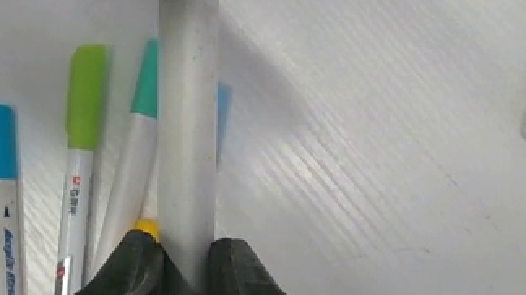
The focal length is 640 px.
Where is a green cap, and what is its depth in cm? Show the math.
Location: (85, 99)
Opposite edges: (80, 149), (91, 46)
Span in the image = √((91 - 80)² + (149 - 46)²) = 104 px
True span ≈ 4.1 cm
Distance = focal length · true span / span in the image = 640 · 4.1 / 104 = 25.2 cm
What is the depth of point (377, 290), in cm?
23.8
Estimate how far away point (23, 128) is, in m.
0.260
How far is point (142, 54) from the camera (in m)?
0.255
